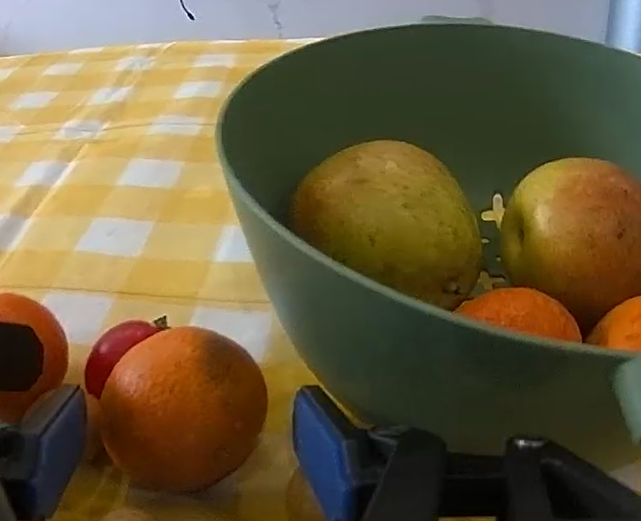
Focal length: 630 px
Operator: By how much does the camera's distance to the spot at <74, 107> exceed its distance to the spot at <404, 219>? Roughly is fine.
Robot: 21 cm
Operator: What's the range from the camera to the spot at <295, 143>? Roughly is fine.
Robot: 22 cm
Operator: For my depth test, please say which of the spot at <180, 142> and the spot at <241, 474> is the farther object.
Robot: the spot at <180, 142>
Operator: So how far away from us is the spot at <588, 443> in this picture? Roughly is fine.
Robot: 13 cm
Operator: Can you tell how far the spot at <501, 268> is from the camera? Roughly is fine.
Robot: 23 cm
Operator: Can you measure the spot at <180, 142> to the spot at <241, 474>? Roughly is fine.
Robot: 22 cm
